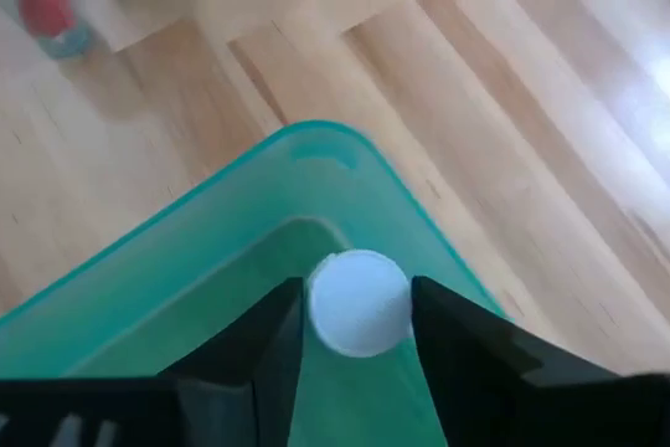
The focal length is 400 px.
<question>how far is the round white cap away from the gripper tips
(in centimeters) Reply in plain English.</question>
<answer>Around 1.4 centimeters, I'd say.</answer>
